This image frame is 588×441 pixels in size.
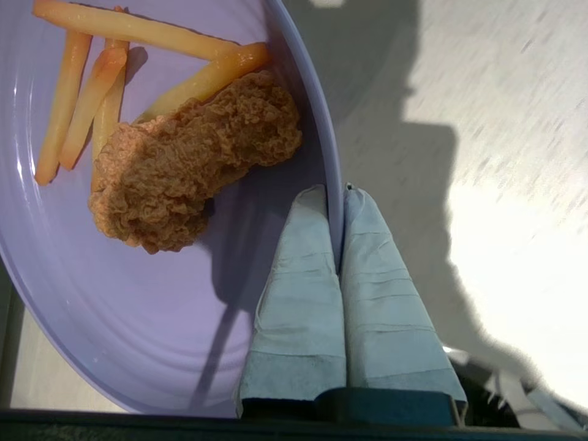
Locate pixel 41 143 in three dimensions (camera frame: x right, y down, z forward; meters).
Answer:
(-0.129, -0.039, 0.200)

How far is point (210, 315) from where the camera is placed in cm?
18.3

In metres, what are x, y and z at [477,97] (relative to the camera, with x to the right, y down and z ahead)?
(0.098, -0.066, 0.212)

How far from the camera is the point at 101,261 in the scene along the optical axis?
0.659ft

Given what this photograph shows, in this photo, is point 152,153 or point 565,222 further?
point 565,222

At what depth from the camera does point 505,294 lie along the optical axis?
0.724ft

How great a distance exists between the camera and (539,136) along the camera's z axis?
0.674ft

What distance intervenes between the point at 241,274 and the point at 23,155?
0.436 feet

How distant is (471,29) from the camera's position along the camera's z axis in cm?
20.8

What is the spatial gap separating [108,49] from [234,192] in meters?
0.081

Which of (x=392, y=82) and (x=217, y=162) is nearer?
(x=217, y=162)

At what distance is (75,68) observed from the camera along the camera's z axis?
174 mm

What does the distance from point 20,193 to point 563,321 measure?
0.971 ft

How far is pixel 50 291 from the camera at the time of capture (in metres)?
0.199

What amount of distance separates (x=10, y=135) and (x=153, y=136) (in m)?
0.100

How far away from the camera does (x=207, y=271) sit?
18.1cm

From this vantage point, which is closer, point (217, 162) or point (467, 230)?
point (217, 162)

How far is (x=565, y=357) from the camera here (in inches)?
8.38

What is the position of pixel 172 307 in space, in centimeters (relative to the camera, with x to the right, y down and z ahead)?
(-5.9, 4.2, 19.0)

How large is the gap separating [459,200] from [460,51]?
80 millimetres

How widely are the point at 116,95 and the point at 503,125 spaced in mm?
195
